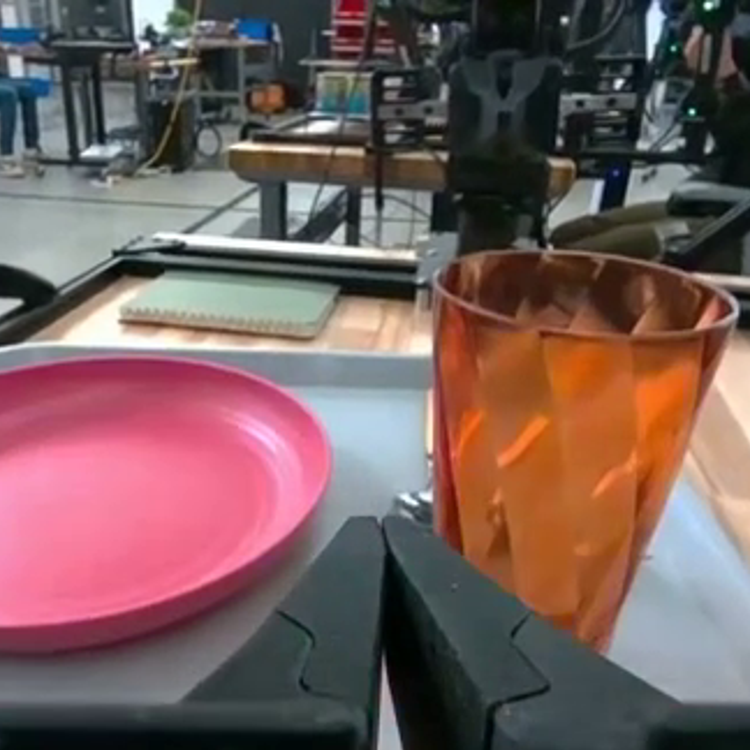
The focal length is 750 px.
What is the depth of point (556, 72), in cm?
49.0
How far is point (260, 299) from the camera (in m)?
0.71
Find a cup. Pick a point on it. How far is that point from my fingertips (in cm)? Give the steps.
Where the fingertips would meet: at (386, 555), depth ≈ 11.0 cm
Cup: at (570, 436), depth ≈ 20.9 cm
Forward = object depth − fingertip depth = 20.9 − 11.0 = 9.9 cm
Right of the fingertips ≈ 6.1 cm
Down from the fingertips ≈ -1.6 cm
Total distance = √(forward² + right² + down²) = √(9.9² + 6.1² + (-1.6)²) = 11.7 cm
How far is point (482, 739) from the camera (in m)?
0.06
